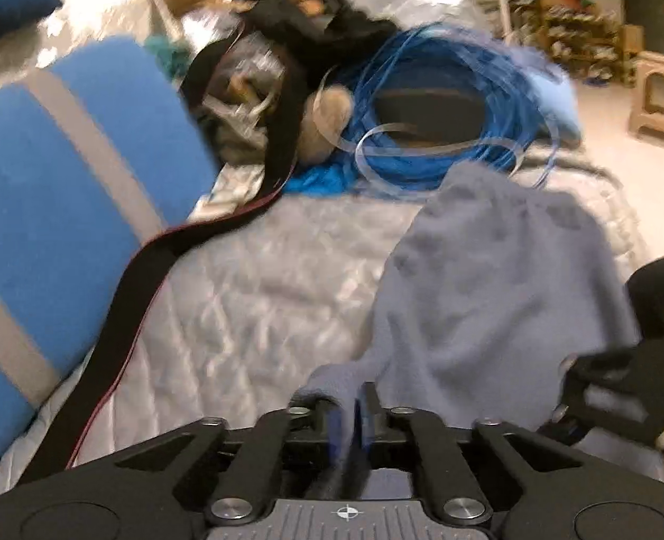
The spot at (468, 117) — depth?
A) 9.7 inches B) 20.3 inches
B
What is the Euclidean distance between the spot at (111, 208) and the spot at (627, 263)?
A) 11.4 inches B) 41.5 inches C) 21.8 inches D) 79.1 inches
C
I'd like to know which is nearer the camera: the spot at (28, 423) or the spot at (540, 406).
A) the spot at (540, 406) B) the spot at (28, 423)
A
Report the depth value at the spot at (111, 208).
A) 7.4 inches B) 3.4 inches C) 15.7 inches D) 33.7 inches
C
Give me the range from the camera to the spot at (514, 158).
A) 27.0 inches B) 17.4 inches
B
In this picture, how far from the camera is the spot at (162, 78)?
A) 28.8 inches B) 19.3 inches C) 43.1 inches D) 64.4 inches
B
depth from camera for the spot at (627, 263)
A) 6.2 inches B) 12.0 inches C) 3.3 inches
B
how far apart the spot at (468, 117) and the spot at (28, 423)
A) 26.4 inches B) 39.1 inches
A
